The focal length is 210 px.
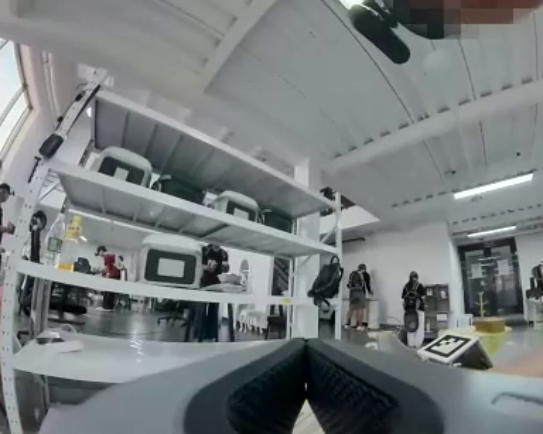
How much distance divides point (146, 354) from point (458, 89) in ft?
11.891

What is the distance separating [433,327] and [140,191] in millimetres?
5980

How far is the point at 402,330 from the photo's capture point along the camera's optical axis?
407.8 cm

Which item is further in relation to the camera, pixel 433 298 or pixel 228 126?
pixel 433 298

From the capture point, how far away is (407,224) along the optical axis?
16.977 ft

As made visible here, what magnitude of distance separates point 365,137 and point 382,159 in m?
0.628

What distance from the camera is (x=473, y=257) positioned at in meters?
5.642

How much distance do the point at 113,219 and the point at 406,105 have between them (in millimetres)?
3098

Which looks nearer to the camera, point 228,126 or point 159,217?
point 159,217

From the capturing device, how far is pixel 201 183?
1.906 m

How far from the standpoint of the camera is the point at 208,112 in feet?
7.442

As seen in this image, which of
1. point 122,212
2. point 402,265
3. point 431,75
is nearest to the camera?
point 122,212

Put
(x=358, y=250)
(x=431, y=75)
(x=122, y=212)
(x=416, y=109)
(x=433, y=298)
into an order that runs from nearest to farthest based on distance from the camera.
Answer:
(x=122, y=212) < (x=431, y=75) < (x=416, y=109) < (x=433, y=298) < (x=358, y=250)

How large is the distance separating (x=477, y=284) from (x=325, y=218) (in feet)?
20.257

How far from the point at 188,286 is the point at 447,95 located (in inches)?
118.97

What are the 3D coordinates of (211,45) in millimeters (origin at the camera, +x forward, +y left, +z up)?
(1776, 615, 1634)

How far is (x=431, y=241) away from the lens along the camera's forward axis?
4.775 meters

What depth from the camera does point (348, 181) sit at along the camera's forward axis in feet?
11.848

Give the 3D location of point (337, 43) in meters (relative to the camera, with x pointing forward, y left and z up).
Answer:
(1.612, -0.536, 1.602)

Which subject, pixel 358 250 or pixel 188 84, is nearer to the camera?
pixel 188 84

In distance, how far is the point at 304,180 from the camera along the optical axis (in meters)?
2.822

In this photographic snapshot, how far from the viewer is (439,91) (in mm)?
1756

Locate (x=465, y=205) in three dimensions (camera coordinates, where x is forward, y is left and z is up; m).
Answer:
(3.975, -4.715, 0.387)
